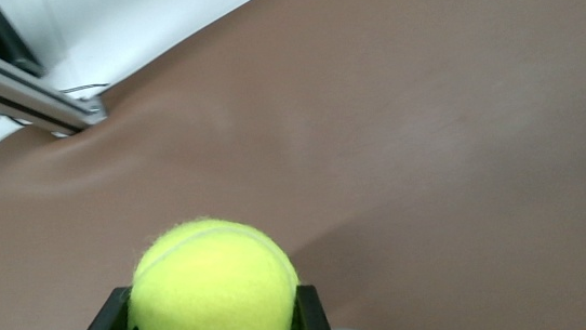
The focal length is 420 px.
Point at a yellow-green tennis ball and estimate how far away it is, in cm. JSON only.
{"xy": [210, 317], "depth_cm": 12.6}
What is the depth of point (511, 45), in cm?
50.7
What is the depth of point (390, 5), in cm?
54.4
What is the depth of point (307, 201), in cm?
52.2
